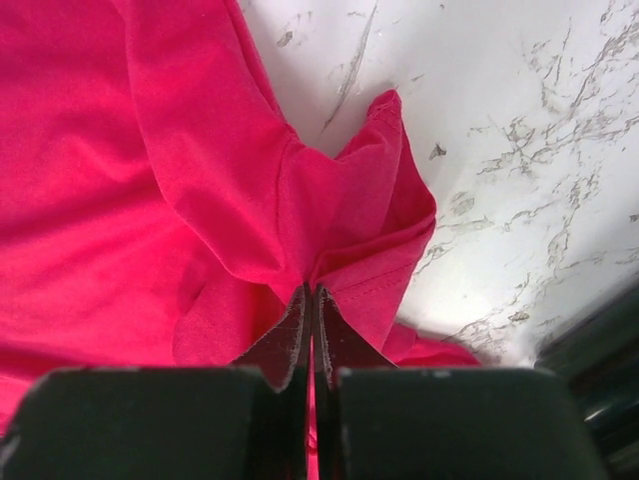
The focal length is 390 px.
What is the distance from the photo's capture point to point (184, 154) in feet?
0.494

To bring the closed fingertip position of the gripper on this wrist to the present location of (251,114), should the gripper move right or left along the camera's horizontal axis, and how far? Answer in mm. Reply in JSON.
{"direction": "left", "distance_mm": 24}

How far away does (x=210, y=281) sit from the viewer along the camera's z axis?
0.654ft

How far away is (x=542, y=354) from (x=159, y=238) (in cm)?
25.1

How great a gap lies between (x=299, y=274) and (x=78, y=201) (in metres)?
0.116

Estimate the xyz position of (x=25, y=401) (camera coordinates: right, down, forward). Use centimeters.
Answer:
(-2.5, 1.4, 3.3)

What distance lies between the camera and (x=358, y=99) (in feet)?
0.557

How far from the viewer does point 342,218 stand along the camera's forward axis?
15.7cm

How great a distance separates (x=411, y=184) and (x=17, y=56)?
0.558ft

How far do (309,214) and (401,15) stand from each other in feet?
0.285

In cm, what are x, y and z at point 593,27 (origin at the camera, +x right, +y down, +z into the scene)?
(11.3, -8.7, 15.8)

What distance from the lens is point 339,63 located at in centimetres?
16.2

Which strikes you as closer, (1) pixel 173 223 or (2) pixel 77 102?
(2) pixel 77 102

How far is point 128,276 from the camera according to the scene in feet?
0.690

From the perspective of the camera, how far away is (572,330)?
25.2cm

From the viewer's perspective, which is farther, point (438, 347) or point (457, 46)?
point (438, 347)

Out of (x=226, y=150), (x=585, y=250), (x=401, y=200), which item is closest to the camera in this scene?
(x=226, y=150)

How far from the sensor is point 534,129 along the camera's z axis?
0.590 feet

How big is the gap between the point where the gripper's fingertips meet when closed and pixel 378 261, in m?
0.032

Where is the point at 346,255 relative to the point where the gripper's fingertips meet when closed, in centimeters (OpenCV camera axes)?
(1.4, -1.5, 0.9)

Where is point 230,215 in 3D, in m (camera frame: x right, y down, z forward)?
(-0.035, -0.010, 0.158)

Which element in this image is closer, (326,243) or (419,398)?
(419,398)

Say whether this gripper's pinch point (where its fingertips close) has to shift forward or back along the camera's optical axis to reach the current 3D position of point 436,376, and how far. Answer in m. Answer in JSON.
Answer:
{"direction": "back", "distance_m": 0.115}

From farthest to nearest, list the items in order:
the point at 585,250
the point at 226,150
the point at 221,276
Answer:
the point at 585,250
the point at 221,276
the point at 226,150

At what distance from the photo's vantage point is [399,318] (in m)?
0.240

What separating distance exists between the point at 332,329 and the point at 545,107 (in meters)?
0.149

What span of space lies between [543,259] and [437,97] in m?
0.116
